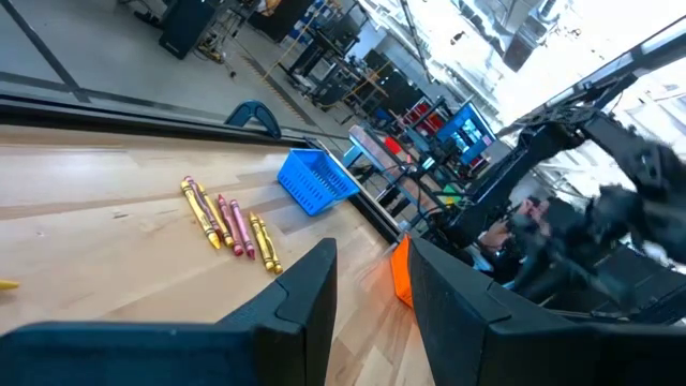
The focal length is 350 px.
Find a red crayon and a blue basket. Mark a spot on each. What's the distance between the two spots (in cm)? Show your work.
Red crayon: at (229, 221), depth ~ 38.9 cm
Blue basket: at (313, 178), depth ~ 54.7 cm
Difference across the image ~ 9.7 cm
Depth difference = 54.7 - 38.9 = 15.8 cm
Distance = sqrt(difference across the image**2 + depth difference**2) = sqrt(9.7**2 + 15.8**2) = 18.5 cm
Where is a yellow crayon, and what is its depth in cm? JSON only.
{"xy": [187, 188], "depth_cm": 37.9}
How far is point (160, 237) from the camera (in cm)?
30.9
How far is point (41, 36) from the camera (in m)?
1.862
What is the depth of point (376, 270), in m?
0.608
